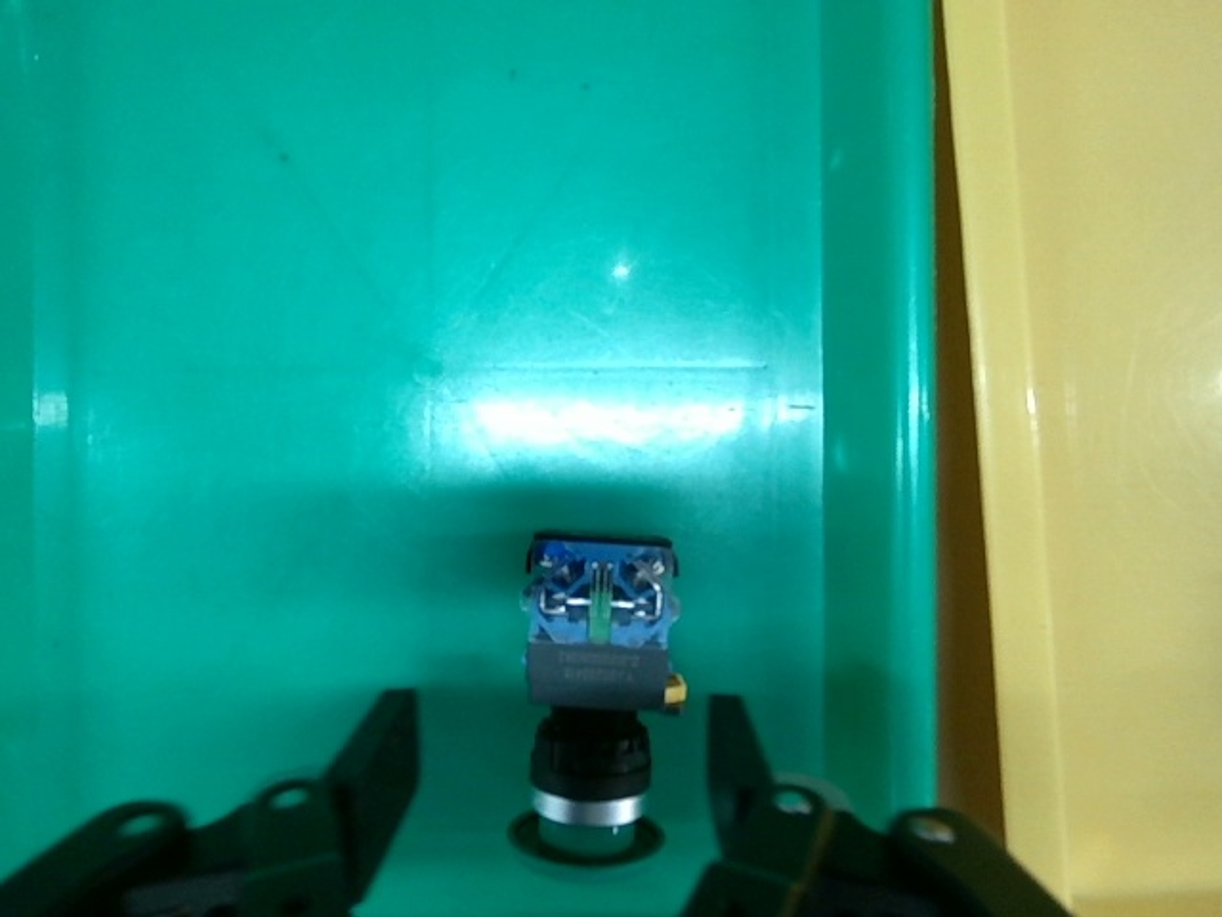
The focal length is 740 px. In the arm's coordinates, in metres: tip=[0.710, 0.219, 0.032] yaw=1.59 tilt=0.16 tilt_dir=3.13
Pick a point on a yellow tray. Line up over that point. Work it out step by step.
Yellow tray: at (1083, 100)
Where the gripper would land: (568, 719)
Error right in the image: about 0.142 m
Error up in the image: about 0.159 m
Image right, in the arm's axes = (cos(yaw), sin(yaw)) = (cos(1.59), sin(1.59)) = (-0.019, 1.000)
Image up, in the arm's axes = (-sin(yaw), cos(yaw)) = (-1.000, -0.019)
Move = error right * image right + error up * image up = 0.142 * (-0.019, 1.000) + 0.159 * (-1.000, -0.019) = (-0.162, 0.139) m
New position = tip + move = (0.710, 0.219) + (-0.162, 0.139) = (0.548, 0.358) m
Distance to move = sqrt((-0.162)^2 + 0.139^2) = 0.213 m
Lined up before moving (within 0.02 m)? 0.213 >= 0.02, so no
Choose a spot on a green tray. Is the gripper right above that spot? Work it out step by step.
Green tray: at (384, 287)
Where the gripper would land: (568, 719)
Error right in the image: about -0.050 m
Error up in the image: about 0.109 m
Image right, in the arm's axes = (cos(yaw), sin(yaw)) = (cos(1.59), sin(1.59)) = (-0.019, 1.000)
Image up, in the arm's axes = (-sin(yaw), cos(yaw)) = (-1.000, -0.019)
Move = error right * image right + error up * image up = -0.050 * (-0.019, 1.000) + 0.109 * (-1.000, -0.019) = (-0.108, -0.052) m
New position = tip + move = (0.710, 0.219) + (-0.108, -0.052) = (0.602, 0.167) m
Distance to move = sqrt((-0.108)^2 + (-0.052)^2) = 0.120 m
Lined up (within 0.02 m)? 0.120 >= 0.02, so no
